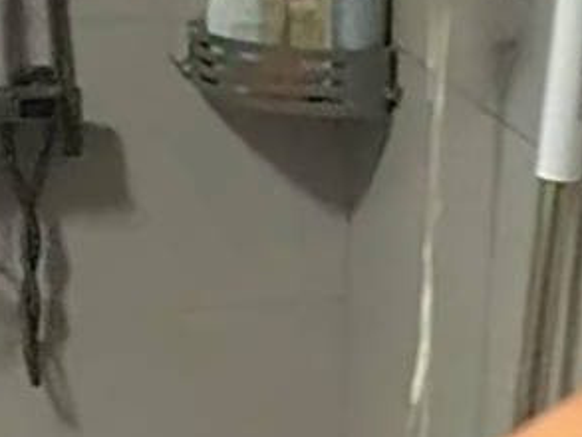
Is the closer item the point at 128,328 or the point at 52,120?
the point at 52,120

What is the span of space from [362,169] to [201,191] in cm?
21.2

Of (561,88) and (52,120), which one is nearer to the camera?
(561,88)

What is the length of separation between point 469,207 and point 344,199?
19.72 inches

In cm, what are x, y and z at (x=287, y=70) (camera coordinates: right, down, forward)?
(-0.5, -17.1, 134.4)

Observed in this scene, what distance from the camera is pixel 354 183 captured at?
1463 millimetres

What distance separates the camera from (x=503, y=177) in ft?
3.293

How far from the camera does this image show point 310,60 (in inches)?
51.34

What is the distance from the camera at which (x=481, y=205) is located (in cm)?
101.3

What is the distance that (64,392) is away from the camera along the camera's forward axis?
64.60 inches

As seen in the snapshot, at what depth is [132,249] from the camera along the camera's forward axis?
1.514 m

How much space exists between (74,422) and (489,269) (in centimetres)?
83.4

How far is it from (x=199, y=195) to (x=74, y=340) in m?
0.283

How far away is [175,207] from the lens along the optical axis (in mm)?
1495

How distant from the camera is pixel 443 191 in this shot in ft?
3.221

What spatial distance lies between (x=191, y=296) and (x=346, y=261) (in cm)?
21.6

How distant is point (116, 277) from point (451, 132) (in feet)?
2.295

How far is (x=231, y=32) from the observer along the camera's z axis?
1.360m

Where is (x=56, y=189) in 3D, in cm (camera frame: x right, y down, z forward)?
(-27.5, -3.4, 138.7)

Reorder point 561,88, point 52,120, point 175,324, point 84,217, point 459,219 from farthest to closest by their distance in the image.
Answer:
1. point 175,324
2. point 84,217
3. point 52,120
4. point 459,219
5. point 561,88

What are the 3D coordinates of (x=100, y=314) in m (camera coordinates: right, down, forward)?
(-0.253, 0.127, 1.572)

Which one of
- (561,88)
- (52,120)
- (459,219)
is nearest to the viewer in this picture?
(561,88)

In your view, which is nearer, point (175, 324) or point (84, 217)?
point (84, 217)
